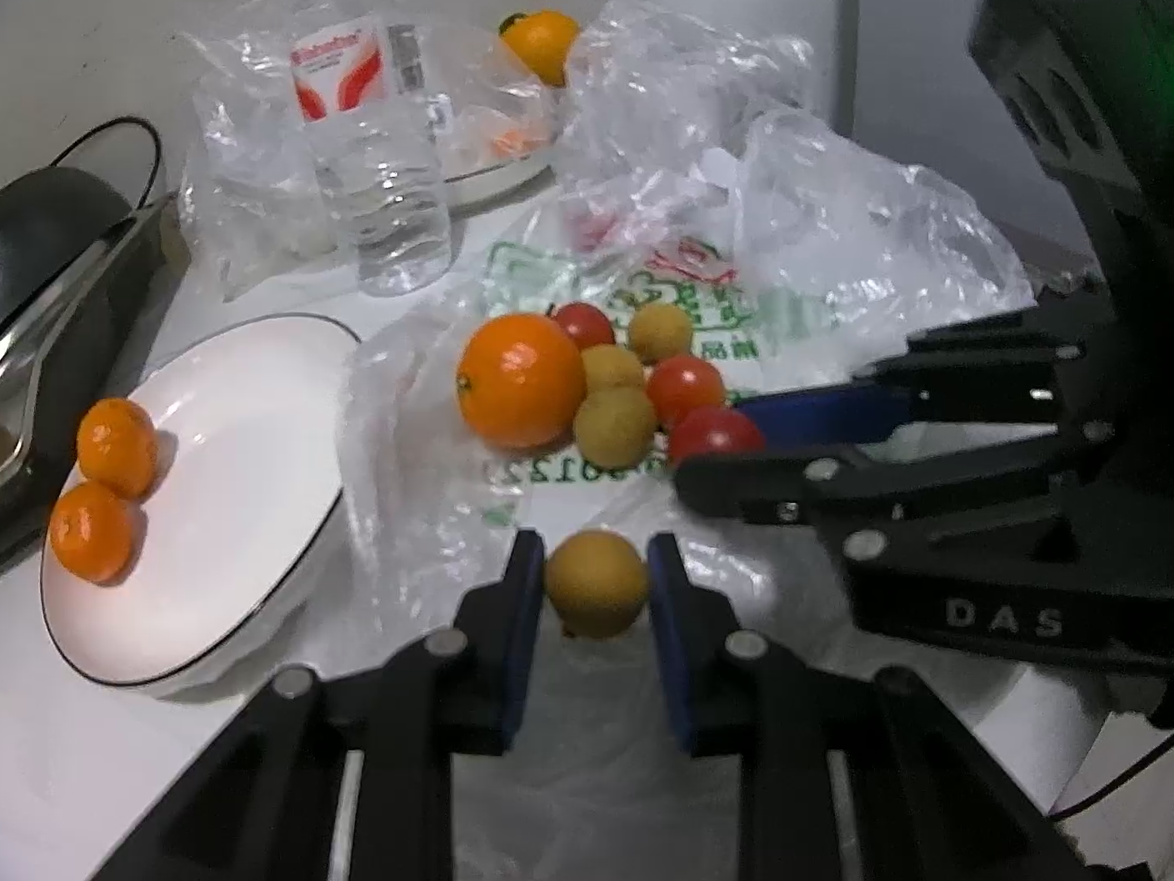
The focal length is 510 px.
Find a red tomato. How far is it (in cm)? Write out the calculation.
Location: (680, 384)
Opposite edges: (652, 401), (718, 371)
Size in pixels = sqrt((718 - 652)^2 + (401 - 371)^2) = 72 px
Actual size: about 2.4 cm
Distance = focal length * actual size / size in pixels = 510 * 2.4 / 72 = 17.0 cm
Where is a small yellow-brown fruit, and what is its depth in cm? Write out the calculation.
Location: (596, 583)
Opposite edges: (554, 608), (641, 559)
Size in pixels = sqrt((641 - 554)^2 + (608 - 559)^2) = 100 px
Actual size: about 2.2 cm
Distance = focal length * actual size / size in pixels = 510 * 2.2 / 100 = 11.2 cm
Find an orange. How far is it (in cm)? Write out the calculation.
Location: (518, 373)
Opposite edges: (509, 314), (531, 447)
Size in pixels = sqrt((531 - 509)^2 + (447 - 314)^2) = 135 px
Actual size: about 4.3 cm
Distance = focal length * actual size / size in pixels = 510 * 4.3 / 135 = 16.2 cm
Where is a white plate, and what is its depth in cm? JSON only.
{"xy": [245, 411], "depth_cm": 19.3}
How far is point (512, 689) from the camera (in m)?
0.073
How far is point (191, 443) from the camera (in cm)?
18.2
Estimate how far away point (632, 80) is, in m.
0.212
